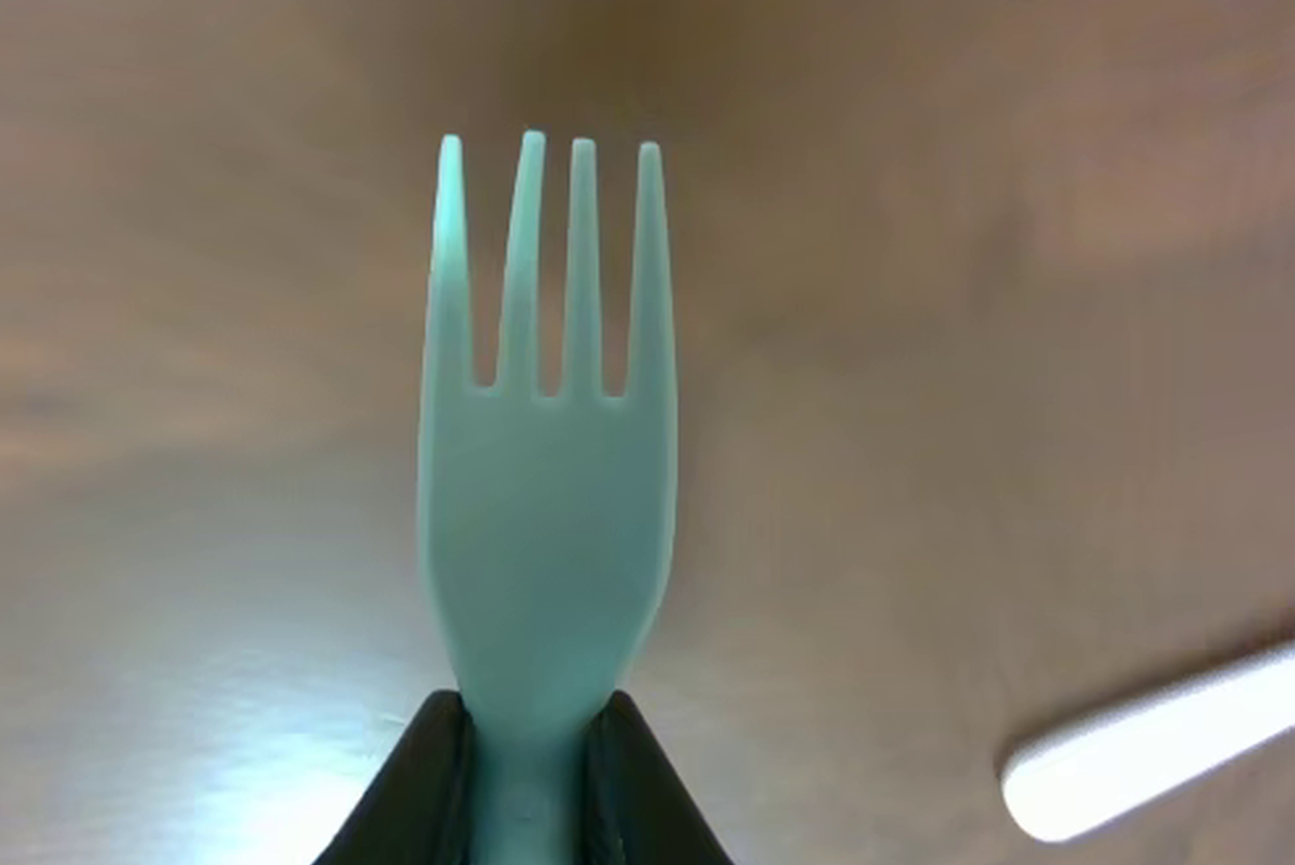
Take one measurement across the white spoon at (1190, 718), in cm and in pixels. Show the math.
Physical size ≈ 2.5 cm
Edges: (1175, 686), (1214, 766)
Apparent size = sqrt((1214 - 1175)^2 + (766 - 686)^2) = 89 px
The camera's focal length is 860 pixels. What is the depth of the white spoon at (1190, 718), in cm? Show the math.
Distance from the camera = focal length * physical size / apparent size = 860 * 2.5 / 89 = 24.2 cm
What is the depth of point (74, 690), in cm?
24.0
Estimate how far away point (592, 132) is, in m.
0.24
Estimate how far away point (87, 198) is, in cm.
23.9
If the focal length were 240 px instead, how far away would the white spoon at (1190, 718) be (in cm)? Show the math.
Distance from the camera = focal length * physical size / apparent size = 240 * 2.5 / 89 = 6.7 cm
